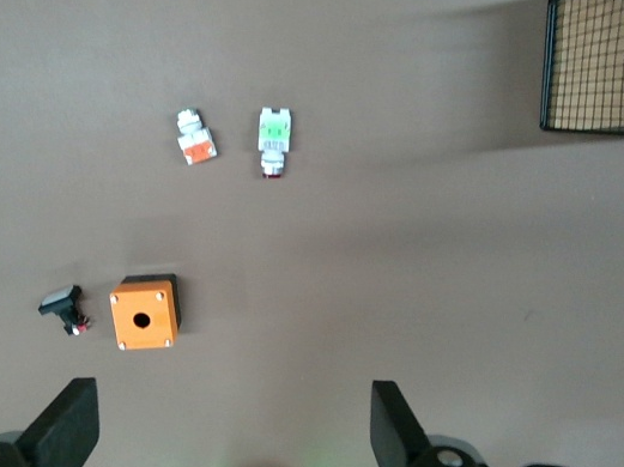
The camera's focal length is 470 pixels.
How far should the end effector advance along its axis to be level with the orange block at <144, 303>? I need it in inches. For the fingertips to be even with the orange block at <144, 303>, the arm must advance 15.9 inches.
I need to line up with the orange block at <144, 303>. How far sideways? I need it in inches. Measured sideways from the fingers, the position of the orange block at <144, 303> is 5.4 inches to the left.
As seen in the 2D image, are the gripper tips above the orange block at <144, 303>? No.
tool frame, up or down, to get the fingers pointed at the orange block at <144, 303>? To aim directly at the orange block at <144, 303>, the end effector must shift, in its own frame, down.
